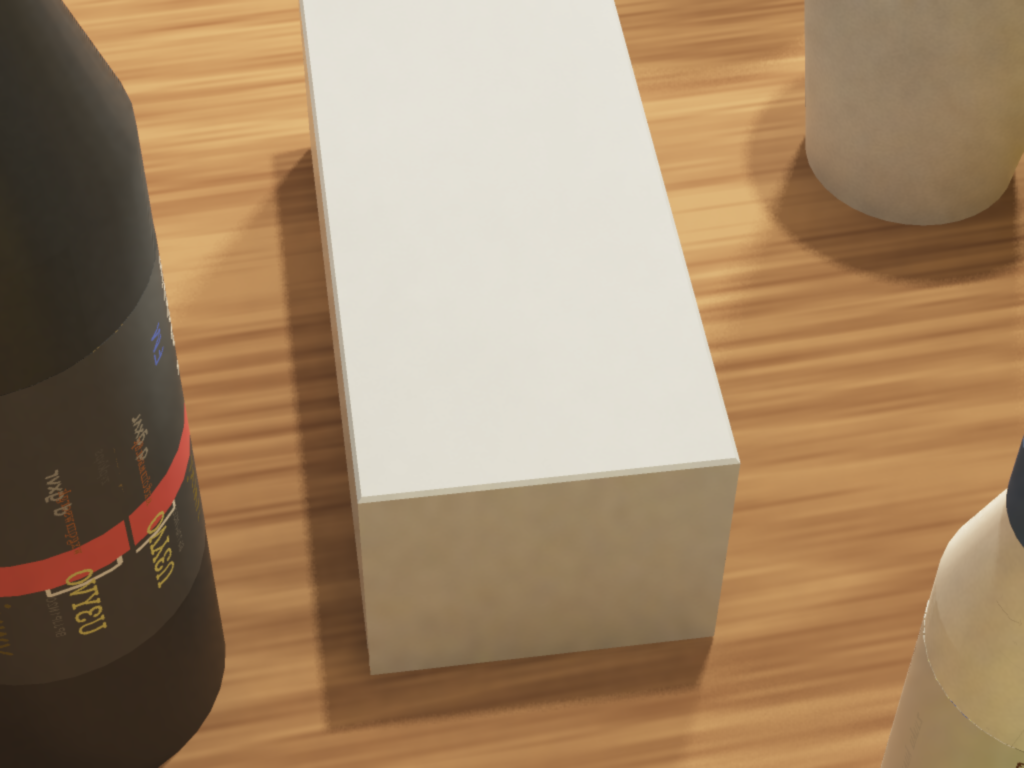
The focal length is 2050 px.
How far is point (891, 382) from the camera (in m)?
0.456
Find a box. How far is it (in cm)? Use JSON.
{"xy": [511, 335], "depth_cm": 38.7}
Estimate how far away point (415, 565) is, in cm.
37.8
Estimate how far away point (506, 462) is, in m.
0.367
